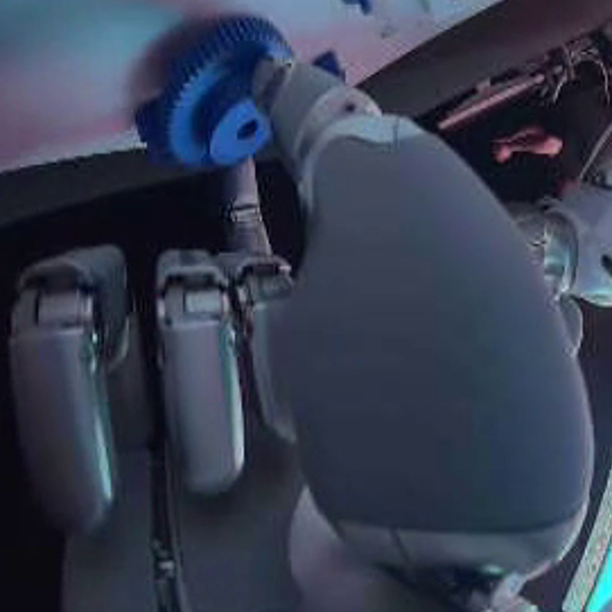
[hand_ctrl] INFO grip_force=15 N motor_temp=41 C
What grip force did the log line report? The log reports a grip force of 15 N.
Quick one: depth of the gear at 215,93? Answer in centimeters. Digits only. 11.2
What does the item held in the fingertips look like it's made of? Blue plastic, by the look of it
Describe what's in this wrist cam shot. A grey robotic hand with jointed fingers is pinching a blue toothed gear over a pale surface, with dark, cluttered surroundings behind it.
